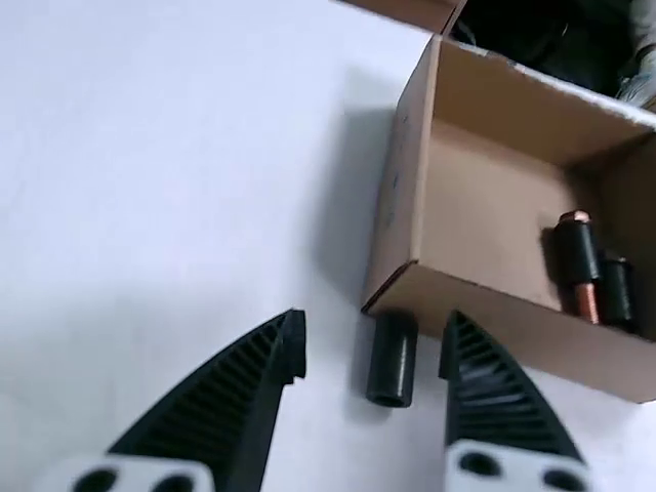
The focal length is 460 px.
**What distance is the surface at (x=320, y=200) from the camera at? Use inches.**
8.8

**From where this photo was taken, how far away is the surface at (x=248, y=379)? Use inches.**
3.9

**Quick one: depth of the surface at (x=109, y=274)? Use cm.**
17.6

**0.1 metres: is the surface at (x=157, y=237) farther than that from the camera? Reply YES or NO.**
YES

